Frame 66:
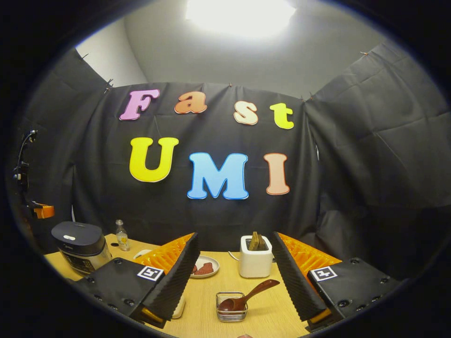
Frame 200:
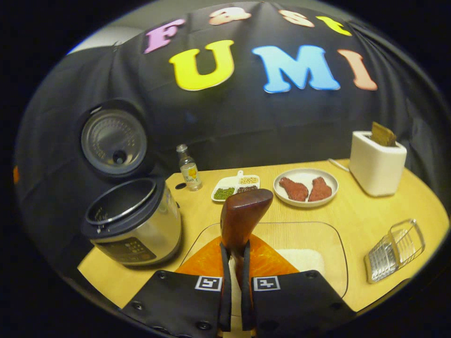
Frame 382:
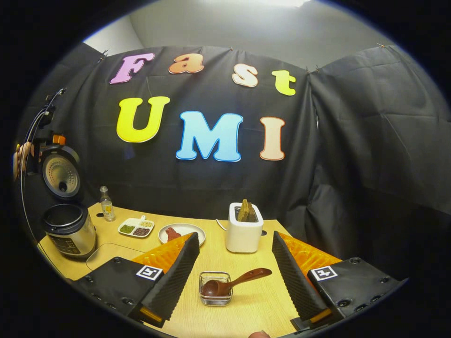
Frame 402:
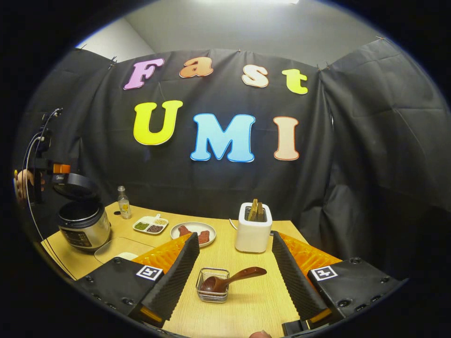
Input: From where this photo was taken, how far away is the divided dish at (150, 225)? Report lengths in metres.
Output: 0.612 metres
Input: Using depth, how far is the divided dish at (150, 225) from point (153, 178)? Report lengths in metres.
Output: 0.321 metres
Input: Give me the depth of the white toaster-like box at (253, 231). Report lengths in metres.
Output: 0.450 metres
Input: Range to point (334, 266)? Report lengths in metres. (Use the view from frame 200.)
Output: 0.159 metres
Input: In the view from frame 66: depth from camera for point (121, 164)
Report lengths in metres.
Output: 0.781 metres
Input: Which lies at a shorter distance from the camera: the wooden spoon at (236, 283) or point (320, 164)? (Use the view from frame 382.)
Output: the wooden spoon at (236, 283)
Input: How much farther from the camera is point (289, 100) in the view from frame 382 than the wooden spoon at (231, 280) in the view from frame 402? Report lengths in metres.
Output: 0.648 metres
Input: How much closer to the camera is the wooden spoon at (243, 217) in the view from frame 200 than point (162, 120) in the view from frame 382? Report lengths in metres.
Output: 0.645 metres
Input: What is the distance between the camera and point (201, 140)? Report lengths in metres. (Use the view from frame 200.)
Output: 0.686 metres
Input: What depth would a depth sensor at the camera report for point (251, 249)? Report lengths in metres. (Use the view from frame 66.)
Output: 0.482 metres
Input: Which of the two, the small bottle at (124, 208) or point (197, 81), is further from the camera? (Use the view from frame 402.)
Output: point (197, 81)
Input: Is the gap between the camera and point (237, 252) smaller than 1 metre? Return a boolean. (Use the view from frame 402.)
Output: true
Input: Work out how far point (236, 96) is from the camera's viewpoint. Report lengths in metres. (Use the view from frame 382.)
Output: 0.802 metres
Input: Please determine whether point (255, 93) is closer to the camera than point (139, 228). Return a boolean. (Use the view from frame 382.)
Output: false
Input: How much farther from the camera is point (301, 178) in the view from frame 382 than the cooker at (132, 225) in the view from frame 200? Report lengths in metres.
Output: 0.658 metres
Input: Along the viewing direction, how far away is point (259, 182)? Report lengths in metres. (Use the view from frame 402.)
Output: 0.822 metres
